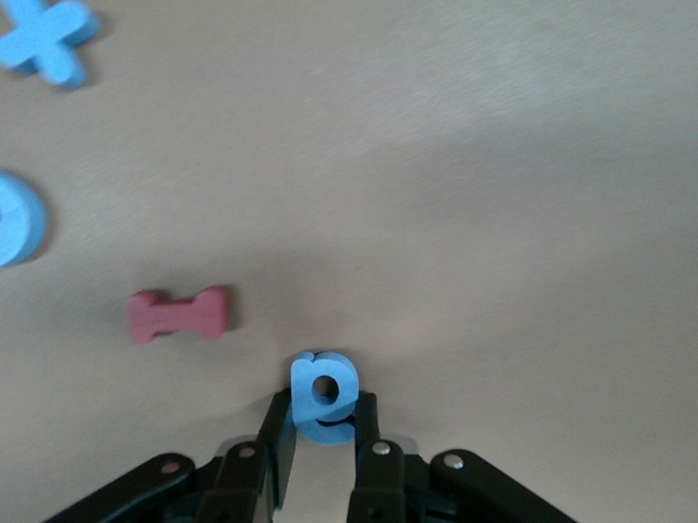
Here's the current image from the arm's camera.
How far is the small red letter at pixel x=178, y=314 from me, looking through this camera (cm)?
14.2 centimeters
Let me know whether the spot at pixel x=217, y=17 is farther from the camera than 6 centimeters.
yes
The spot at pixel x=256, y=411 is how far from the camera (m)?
0.159 meters
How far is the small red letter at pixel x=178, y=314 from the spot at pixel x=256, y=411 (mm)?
48 millimeters
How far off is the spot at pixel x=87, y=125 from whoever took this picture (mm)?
138 millimeters
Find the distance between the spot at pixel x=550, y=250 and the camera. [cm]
15.7 centimeters
